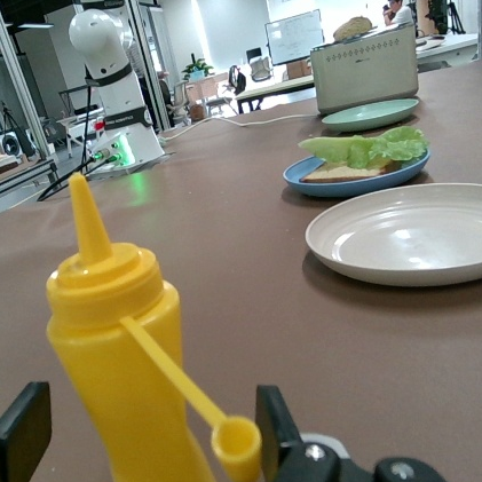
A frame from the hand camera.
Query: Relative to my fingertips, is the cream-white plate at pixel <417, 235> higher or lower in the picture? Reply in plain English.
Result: The cream-white plate at pixel <417, 235> is higher in the picture.
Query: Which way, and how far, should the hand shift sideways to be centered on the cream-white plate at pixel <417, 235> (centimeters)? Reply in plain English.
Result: About 23.4 cm right.
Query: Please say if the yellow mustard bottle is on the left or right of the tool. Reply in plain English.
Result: Left, I think.
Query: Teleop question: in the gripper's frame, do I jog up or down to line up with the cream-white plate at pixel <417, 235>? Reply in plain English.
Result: Move the gripper up.
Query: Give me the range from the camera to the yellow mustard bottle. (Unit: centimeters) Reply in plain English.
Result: Depth: 13.5 cm.
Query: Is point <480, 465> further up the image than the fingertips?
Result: No.
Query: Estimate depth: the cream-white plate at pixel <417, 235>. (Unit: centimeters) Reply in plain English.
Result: Estimated at 41.9 cm.
